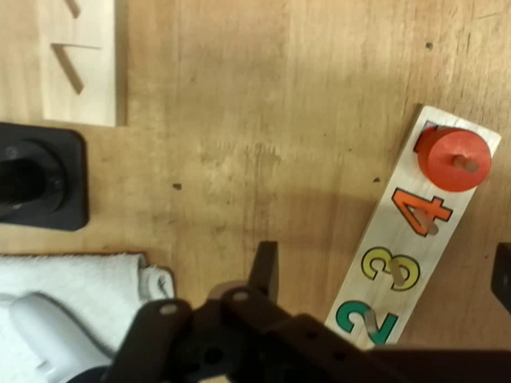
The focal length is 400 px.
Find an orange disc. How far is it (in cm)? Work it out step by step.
Position in the image: (450, 147)
Edge pixels: (418, 158), (491, 160)
Apparent size = √((491 - 418)² + (160 - 158)²) = 73 px
Actual size ≈ 4.1 cm
Depth = focal length × actual size / apparent size = 400 × 4.1 / 73 = 22.5 cm
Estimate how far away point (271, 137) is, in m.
0.28
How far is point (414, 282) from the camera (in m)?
0.29
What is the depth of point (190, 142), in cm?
28.5
